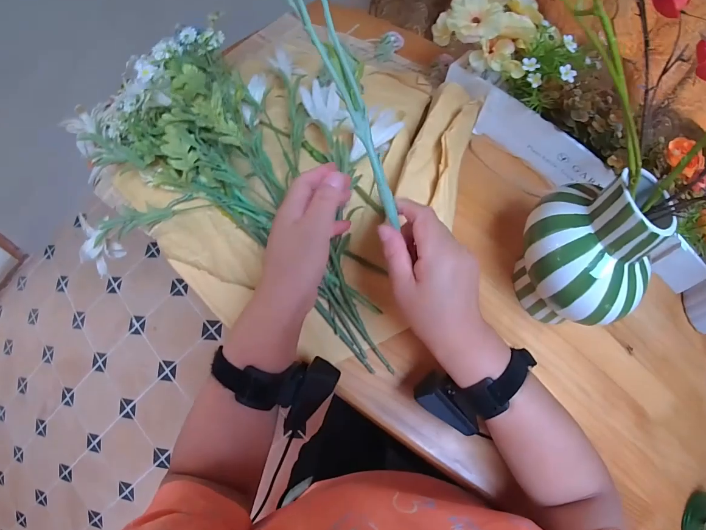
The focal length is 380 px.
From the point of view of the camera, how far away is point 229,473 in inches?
10.82

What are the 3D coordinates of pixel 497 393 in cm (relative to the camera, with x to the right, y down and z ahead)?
(11.3, 9.8, 26.5)

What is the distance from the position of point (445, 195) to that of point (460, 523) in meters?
0.313

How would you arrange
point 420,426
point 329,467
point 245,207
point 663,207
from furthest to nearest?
point 329,467 → point 245,207 → point 420,426 → point 663,207

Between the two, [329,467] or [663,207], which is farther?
[329,467]

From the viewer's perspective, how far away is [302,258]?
0.282 metres

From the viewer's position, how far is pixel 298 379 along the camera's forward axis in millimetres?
305

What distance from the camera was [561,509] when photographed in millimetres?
234

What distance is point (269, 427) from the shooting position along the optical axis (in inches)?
12.23

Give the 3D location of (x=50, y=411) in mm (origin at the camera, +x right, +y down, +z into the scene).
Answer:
(-1109, 507, 954)

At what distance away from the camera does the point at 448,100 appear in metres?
0.446

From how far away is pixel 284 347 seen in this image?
0.974 feet

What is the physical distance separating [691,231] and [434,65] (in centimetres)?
46.6

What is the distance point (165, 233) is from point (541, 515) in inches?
19.02

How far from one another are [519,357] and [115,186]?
0.541 meters

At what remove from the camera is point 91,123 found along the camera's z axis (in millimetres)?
419

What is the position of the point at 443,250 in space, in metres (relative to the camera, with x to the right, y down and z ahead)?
(0.064, -0.011, 0.262)

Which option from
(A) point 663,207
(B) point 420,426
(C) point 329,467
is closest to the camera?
(A) point 663,207

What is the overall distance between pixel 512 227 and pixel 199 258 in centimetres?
37.9

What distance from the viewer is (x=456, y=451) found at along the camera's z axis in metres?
0.345

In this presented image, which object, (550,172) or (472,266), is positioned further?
(550,172)

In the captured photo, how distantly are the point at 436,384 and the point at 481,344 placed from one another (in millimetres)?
62

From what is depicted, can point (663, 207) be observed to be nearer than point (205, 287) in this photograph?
Yes
